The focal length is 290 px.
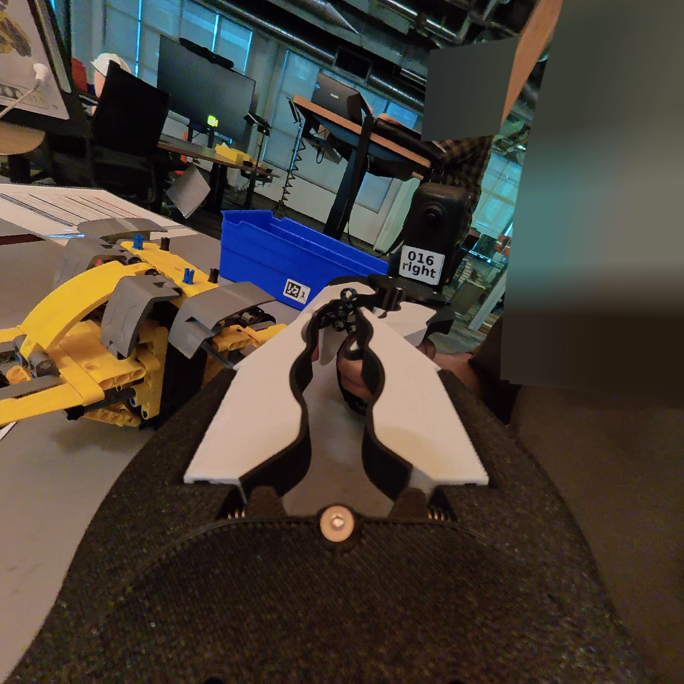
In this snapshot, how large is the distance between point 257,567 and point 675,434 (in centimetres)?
24.4

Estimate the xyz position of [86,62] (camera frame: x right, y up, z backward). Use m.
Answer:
(-4.286, 4.699, -4.818)

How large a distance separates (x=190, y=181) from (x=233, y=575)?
3424 mm

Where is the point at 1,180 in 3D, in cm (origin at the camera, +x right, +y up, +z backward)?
(-254.0, 120.4, -213.9)

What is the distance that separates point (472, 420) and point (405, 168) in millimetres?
1902

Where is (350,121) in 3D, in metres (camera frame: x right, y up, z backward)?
(0.040, 1.065, -1.385)

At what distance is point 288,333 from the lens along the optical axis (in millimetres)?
112

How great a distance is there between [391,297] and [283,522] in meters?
0.202

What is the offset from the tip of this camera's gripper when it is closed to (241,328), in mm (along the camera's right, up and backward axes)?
(-82, -4, -81)

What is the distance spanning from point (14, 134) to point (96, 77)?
2.627 m

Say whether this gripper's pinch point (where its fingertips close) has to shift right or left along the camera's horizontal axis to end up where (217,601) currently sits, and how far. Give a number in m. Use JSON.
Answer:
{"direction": "left", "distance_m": 0.019}

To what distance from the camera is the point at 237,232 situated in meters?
0.435

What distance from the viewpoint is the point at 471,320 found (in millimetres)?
4339

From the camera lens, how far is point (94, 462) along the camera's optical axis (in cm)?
17.8

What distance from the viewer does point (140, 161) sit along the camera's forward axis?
1.809 meters

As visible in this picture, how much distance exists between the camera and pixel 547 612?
0.042m

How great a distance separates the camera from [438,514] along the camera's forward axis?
6.3cm

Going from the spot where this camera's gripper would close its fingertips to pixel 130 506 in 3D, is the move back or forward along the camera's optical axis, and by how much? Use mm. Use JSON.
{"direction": "back", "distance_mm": 95}

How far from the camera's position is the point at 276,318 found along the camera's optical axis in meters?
0.434

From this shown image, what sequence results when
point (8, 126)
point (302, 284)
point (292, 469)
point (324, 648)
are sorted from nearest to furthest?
point (324, 648), point (292, 469), point (8, 126), point (302, 284)

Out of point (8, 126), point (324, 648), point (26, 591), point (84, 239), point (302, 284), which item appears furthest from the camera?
point (302, 284)

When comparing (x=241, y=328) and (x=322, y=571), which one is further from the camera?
(x=241, y=328)

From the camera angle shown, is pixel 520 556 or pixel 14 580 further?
pixel 14 580

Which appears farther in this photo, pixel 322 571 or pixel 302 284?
pixel 302 284

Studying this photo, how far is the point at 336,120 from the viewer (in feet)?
4.526

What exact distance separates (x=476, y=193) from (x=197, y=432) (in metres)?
2.071

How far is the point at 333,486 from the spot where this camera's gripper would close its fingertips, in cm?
15.2
